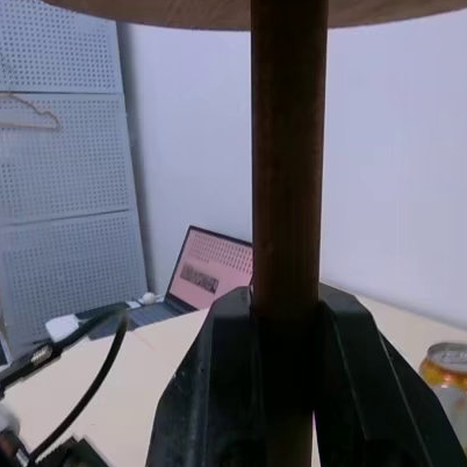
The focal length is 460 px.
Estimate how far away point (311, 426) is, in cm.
8.7
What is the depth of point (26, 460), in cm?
21.1
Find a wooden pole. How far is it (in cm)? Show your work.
Pixel: (289, 8)
Endpoints: (254, 257), (318, 257)
Span in pixels = 318 − 254 = 64 px
True span ≈ 1.1 cm
Distance from the camera = focal length × true span ÷ span in pixels = 460 × 1.1 ÷ 64 = 7.9 cm
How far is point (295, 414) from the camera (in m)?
0.084
